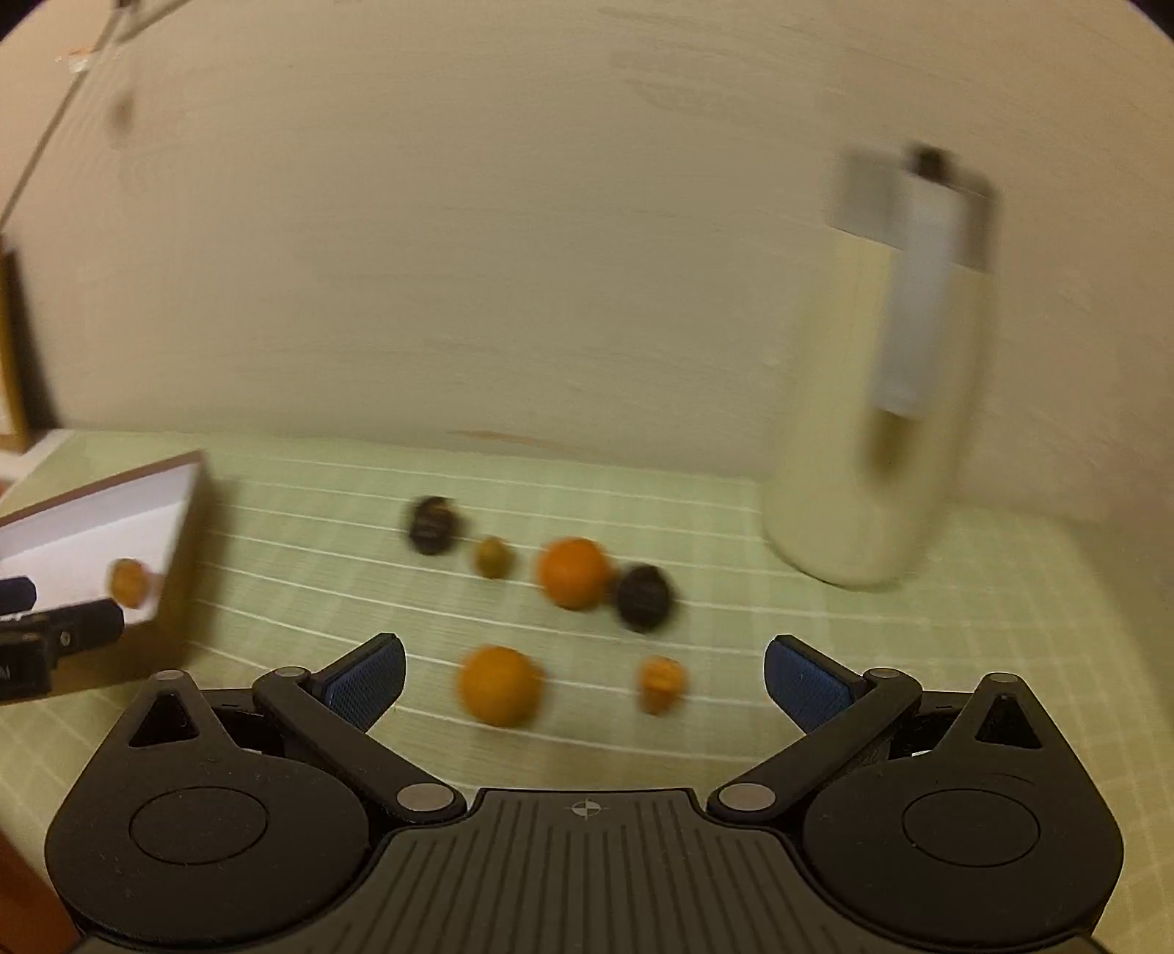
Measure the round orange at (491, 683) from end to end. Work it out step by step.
Physical size ≈ 4.1 cm
Edges: (459, 673), (540, 700)
Apparent size = √((540 - 459)² + (700 - 673)²) = 85 px
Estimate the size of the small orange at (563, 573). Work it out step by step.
Physical size ≈ 4.2 cm
Edges: (537, 573), (611, 573)
Apparent size = 611 - 537 = 74 px
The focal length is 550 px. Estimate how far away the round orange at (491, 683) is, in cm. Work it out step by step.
Distance = focal length · physical size / apparent size = 550 · 4.1 / 85 = 26.5 cm
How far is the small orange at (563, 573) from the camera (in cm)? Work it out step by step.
Distance = focal length · physical size / apparent size = 550 · 4.2 / 74 = 31.2 cm
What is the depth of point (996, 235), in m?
0.290
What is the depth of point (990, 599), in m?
0.313
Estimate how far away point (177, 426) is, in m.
0.537
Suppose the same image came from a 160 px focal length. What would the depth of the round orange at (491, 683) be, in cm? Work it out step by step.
Distance = focal length · physical size / apparent size = 160 · 4.1 / 85 = 7.7 cm
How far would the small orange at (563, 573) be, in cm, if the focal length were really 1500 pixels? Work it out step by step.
Distance = focal length · physical size / apparent size = 1500 · 4.2 / 74 = 85.1 cm
